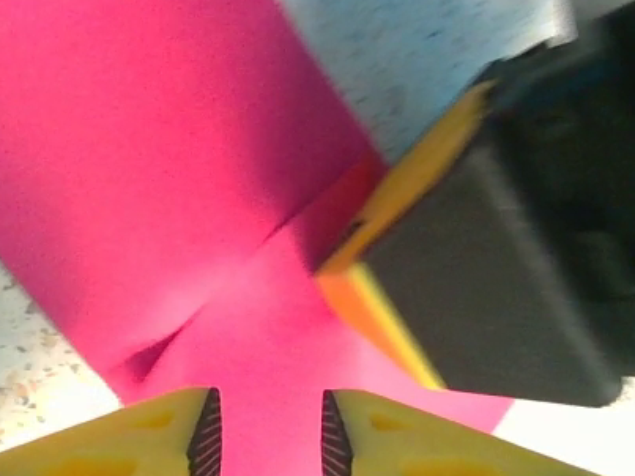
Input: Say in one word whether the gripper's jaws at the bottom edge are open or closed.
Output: Open
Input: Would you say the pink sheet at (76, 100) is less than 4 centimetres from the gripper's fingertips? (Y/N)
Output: N
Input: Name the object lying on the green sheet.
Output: The sheet is bright pink, not green, and the object over it is a dark, boxy thing with yellow-orange edges.
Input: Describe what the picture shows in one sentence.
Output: A dark, boxy object with yellow-orange edges is at the right over a creased bright pink sheet on a pale speckled surface, with two yellow gripper fingers with dark ridged tips at the bottom.
